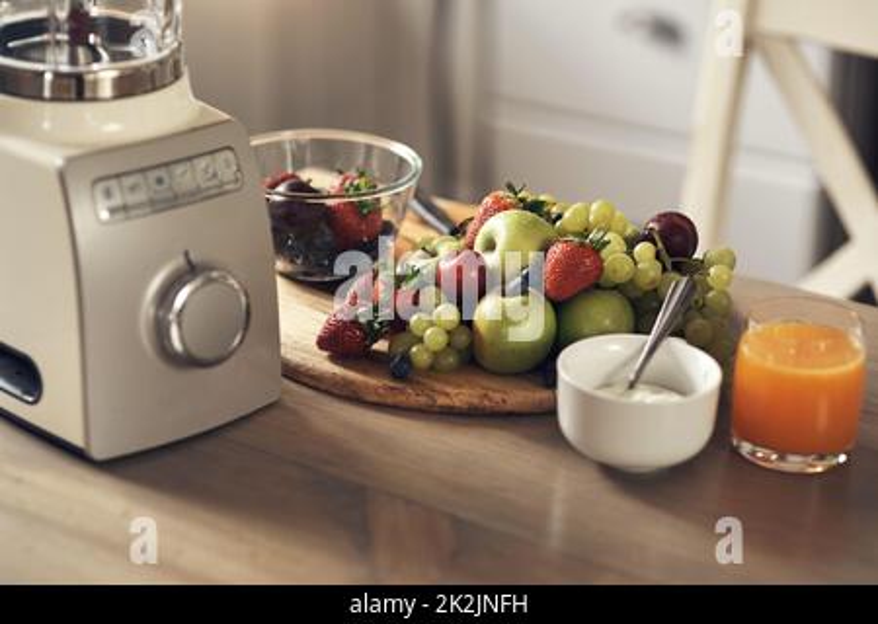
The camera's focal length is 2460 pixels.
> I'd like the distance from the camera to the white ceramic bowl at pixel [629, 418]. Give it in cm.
148.2 centimetres
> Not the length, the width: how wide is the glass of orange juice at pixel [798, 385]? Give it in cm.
8.0 centimetres
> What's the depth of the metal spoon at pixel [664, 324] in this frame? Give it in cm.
154.9 centimetres
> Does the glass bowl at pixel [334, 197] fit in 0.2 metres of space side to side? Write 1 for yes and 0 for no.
1
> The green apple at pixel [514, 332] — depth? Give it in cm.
160.9 centimetres
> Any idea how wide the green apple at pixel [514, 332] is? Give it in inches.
2.3 inches
